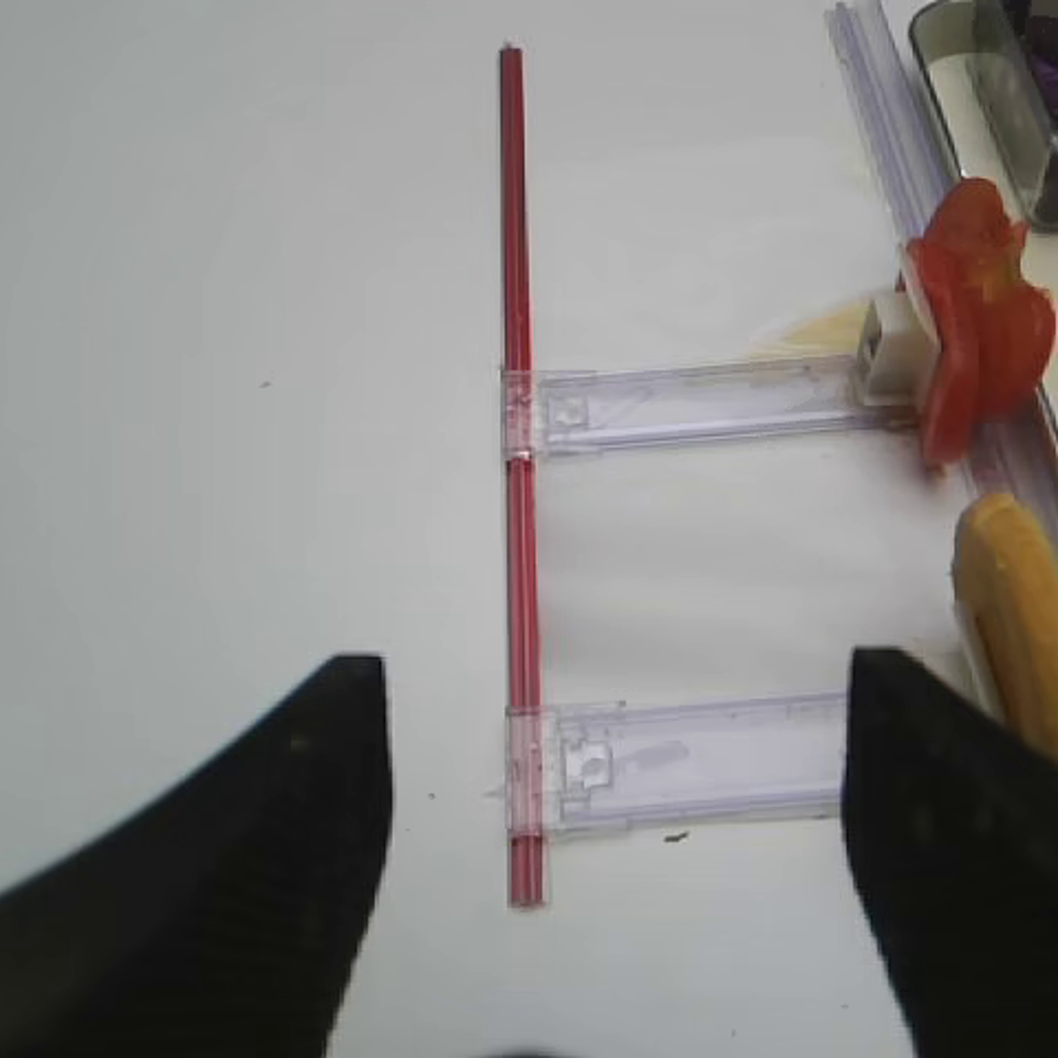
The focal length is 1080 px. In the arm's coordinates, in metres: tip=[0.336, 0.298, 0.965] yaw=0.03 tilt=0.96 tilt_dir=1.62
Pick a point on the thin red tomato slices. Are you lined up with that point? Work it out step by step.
Thin red tomato slices: at (984, 333)
Where the gripper would land if lowered vertically: (634, 1006)
Offset right in the picture ≈ 0.122 m
Offset up in the picture ≈ 0.196 m
Picture right, in the arm's axes = (cos(yaw), sin(yaw)) = (cos(0.03), sin(0.03)) = (1.000, 0.030)
Picture up, in the arm's axes = (-sin(yaw), cos(yaw)) = (-0.030, 1.000)
Move = offset right * picture right + offset up * picture up = 0.122 * (1.000, 0.030) + 0.196 * (-0.030, 1.000) = (0.116, 0.200) m
Goal = tip + move = (0.336, 0.298) + (0.116, 0.200) = (0.452, 0.498) m
Distance to move = sqrt(0.116^2 + 0.200^2) = 0.231 m
Lined up (within 0.02 m)? 0.231 >= 0.02, so no
